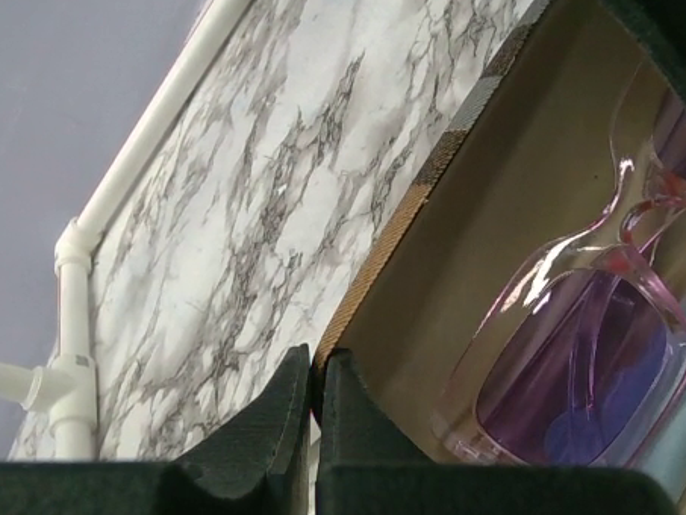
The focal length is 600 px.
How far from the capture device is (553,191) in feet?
0.498

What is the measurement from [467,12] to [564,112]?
158 millimetres

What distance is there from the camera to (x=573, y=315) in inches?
5.76

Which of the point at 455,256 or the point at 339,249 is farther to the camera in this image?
the point at 339,249

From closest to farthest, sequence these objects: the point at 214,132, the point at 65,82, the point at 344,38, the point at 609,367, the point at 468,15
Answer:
the point at 609,367 → the point at 468,15 → the point at 344,38 → the point at 214,132 → the point at 65,82

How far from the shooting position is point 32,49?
21.98 inches

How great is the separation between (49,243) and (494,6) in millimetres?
503

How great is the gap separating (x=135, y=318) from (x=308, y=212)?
20.9 cm

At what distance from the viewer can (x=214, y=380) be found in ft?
1.134

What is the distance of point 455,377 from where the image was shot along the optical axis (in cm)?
14.9

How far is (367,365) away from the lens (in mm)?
142

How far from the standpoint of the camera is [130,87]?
61.6 centimetres

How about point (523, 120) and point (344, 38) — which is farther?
point (344, 38)

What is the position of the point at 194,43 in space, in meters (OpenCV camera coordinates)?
(-0.125, -0.181, 0.511)

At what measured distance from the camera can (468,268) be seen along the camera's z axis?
149mm

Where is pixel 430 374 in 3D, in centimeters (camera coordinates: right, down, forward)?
(2.2, 3.0, 14.9)

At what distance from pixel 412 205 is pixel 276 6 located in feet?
1.235

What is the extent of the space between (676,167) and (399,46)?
20.3cm

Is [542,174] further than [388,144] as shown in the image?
No

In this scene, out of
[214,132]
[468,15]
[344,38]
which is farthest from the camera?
[214,132]

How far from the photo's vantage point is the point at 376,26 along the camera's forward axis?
346 millimetres

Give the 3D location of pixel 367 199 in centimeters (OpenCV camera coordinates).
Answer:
(1.2, -2.9, 29.6)

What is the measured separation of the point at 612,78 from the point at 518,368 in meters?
0.079
